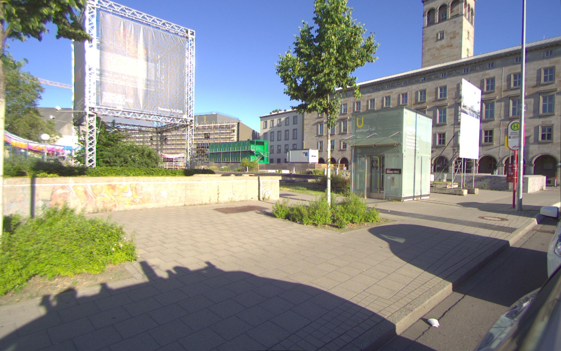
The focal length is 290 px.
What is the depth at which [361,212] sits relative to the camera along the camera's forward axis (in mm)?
7682

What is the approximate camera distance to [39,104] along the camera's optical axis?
64746mm

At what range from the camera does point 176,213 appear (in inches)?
309

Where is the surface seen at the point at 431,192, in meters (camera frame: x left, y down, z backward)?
(-9.32, 1.20, -17.49)

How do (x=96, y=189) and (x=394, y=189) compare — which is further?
(x=394, y=189)

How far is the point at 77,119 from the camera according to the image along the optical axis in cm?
1557

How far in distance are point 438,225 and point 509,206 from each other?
6.79 metres

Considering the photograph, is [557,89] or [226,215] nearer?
[226,215]

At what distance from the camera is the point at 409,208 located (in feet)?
33.9

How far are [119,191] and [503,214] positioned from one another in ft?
39.2

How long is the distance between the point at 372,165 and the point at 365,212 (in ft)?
24.1

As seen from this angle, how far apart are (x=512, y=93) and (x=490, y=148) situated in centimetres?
862

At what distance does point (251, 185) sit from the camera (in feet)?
36.8

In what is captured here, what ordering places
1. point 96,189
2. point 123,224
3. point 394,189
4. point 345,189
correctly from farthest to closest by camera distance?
point 345,189 → point 394,189 → point 96,189 → point 123,224

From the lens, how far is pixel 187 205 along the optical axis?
9.26 m

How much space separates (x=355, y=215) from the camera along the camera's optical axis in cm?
762

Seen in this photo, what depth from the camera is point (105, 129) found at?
15.9 metres

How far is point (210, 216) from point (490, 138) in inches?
2160

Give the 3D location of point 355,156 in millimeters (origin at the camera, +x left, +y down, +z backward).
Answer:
(-4110, -778, -15153)

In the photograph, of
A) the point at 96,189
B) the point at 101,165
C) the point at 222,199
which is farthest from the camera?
the point at 101,165

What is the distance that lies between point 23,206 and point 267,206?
20.6ft

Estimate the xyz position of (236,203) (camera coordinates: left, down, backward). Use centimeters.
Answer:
(141, 104, -1012)

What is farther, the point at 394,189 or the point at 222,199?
the point at 394,189
